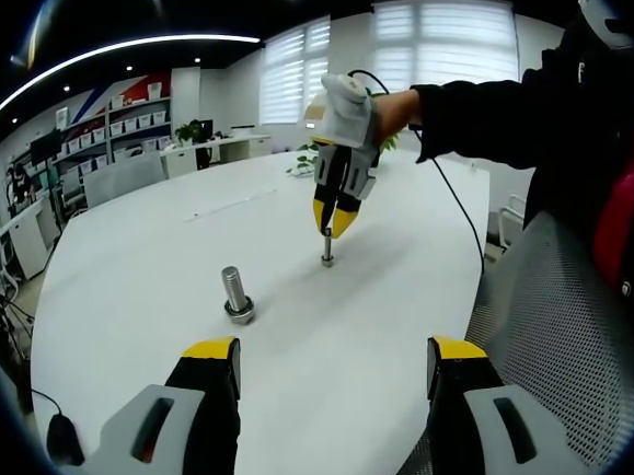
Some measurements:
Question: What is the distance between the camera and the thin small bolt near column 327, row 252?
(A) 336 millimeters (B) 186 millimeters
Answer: A

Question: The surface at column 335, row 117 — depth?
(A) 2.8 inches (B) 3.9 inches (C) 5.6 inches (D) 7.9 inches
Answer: D

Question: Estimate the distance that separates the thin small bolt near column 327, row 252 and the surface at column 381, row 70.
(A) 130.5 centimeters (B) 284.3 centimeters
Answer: B

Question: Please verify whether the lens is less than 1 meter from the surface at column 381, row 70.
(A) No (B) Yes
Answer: A

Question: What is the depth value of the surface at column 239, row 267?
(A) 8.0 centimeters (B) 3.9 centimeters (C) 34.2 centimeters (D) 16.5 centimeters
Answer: C

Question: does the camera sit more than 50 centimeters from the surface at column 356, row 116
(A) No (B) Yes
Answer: A

